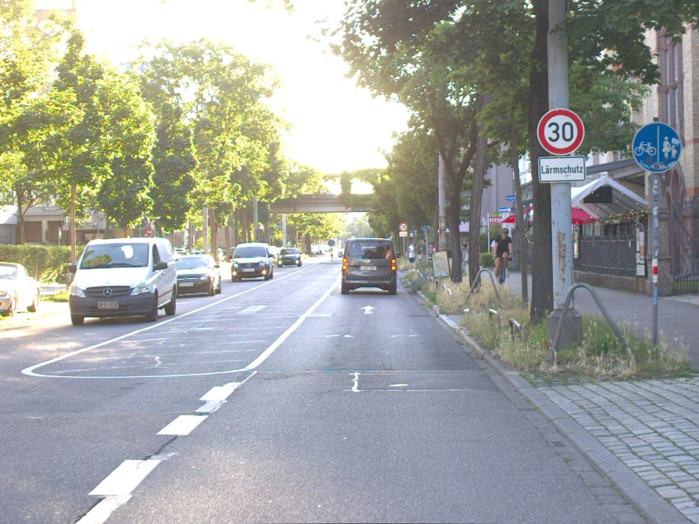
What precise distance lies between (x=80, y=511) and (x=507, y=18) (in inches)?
477

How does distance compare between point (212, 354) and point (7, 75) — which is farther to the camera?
point (7, 75)

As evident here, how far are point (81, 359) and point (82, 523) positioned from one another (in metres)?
13.0

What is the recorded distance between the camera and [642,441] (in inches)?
444

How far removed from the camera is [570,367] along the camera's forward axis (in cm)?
1726

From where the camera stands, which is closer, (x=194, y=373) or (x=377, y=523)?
(x=377, y=523)

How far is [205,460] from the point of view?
34.8ft

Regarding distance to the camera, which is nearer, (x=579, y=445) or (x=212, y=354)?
(x=579, y=445)

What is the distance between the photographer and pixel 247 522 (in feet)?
27.1

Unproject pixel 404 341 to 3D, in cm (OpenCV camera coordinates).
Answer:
(86, 125, 2367)

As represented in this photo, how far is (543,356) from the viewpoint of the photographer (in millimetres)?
18052

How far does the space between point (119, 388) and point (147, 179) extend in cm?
4210

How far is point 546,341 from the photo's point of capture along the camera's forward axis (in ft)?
64.5

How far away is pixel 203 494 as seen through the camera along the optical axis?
923 centimetres

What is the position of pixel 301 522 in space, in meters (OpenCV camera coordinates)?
(-0.27, 1.42, 8.22)

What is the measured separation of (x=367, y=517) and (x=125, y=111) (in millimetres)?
41634

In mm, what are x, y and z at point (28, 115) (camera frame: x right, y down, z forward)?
(-7310, -3309, 34114)

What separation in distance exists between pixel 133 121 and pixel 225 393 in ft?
111

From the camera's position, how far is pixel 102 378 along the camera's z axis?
57.5 ft

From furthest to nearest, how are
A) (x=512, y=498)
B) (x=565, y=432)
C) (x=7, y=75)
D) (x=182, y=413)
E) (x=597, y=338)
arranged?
(x=7, y=75)
(x=597, y=338)
(x=182, y=413)
(x=565, y=432)
(x=512, y=498)

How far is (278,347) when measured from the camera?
2255 cm

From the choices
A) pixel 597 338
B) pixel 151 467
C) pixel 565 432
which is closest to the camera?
pixel 151 467

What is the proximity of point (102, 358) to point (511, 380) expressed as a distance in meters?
6.62
